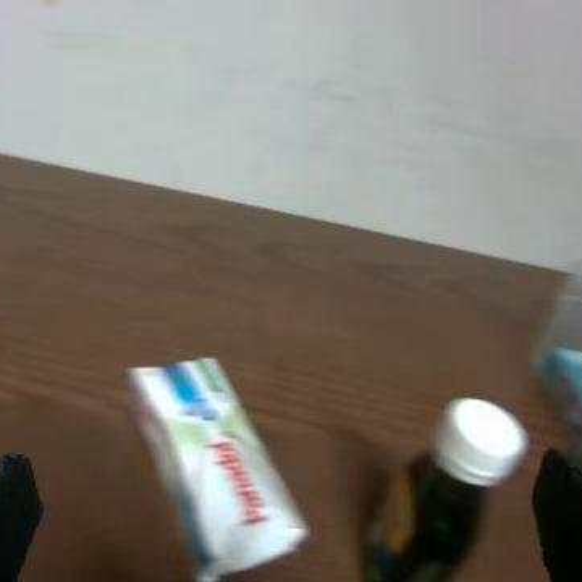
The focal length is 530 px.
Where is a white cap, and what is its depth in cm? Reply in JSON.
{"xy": [480, 435], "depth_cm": 21.0}
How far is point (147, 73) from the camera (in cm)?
53.9
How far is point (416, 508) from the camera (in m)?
0.228
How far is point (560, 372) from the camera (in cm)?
42.5
